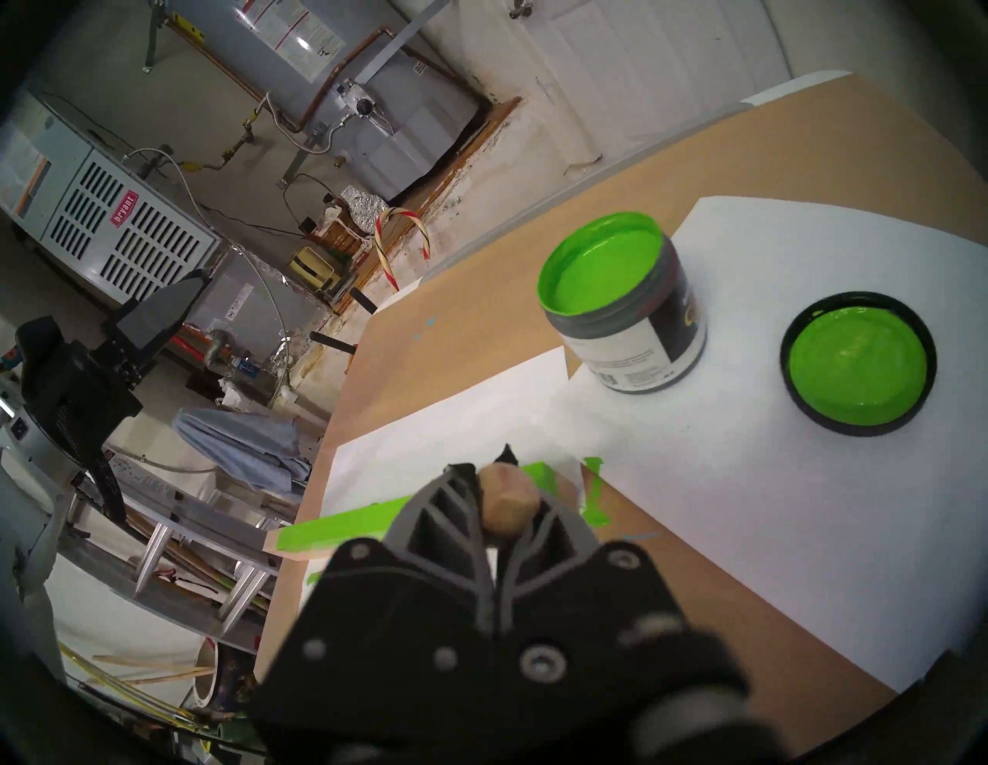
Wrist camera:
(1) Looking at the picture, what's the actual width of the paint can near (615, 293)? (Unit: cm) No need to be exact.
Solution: The paint can near (615, 293): about 6 cm.
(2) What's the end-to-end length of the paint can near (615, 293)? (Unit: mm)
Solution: It measures roughly 99 mm.
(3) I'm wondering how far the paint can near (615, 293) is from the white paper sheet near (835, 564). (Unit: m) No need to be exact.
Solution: Straight line: 0.14 m.
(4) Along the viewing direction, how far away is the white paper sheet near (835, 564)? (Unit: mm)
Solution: Roughly 115 mm from the viewpoint.
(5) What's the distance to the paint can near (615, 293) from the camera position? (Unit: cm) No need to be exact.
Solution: That's 16 cm.
